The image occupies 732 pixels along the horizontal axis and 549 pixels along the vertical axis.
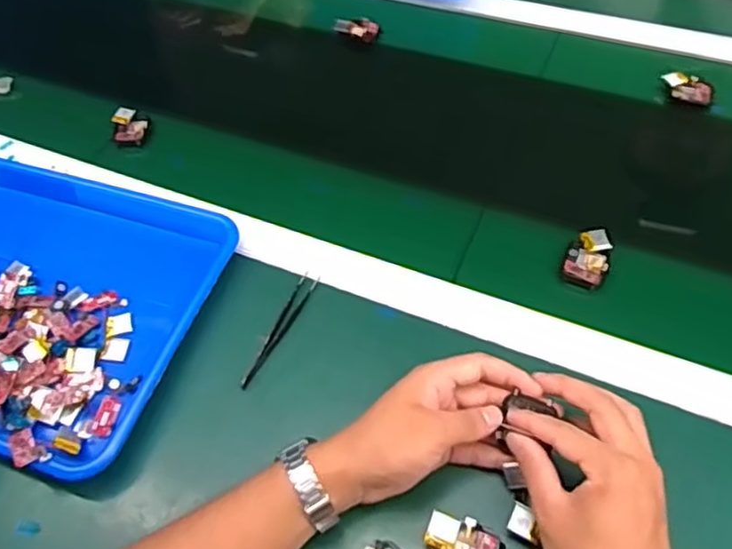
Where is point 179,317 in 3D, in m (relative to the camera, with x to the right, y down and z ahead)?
(-0.151, 0.032, 0.535)

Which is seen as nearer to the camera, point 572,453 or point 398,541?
point 572,453

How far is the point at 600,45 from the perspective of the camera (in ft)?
2.566

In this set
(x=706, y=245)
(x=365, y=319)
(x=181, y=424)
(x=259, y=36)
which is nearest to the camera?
(x=181, y=424)

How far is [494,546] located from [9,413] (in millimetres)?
367

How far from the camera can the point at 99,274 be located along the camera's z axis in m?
0.597

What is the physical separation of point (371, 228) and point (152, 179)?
26.8cm

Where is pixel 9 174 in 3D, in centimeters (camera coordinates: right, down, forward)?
(-36.2, -10.4, 65.3)

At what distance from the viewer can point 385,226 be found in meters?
0.818

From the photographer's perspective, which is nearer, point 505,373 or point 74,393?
point 505,373

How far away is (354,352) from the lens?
54.7 centimetres

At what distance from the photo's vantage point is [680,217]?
3.803 feet

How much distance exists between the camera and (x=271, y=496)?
0.425 m

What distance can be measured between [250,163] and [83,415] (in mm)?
346

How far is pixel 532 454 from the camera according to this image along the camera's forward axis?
43.6 cm

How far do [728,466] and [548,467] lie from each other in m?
0.151

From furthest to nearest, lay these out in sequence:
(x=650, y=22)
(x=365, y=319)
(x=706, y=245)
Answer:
(x=706, y=245) > (x=650, y=22) > (x=365, y=319)

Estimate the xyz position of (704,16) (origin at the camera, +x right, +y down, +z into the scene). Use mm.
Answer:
(433, -333, 824)

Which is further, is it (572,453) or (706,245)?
(706,245)

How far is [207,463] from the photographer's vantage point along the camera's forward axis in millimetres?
499

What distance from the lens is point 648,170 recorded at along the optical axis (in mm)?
1150

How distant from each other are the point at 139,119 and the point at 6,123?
0.205 metres

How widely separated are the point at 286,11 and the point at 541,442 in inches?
40.38
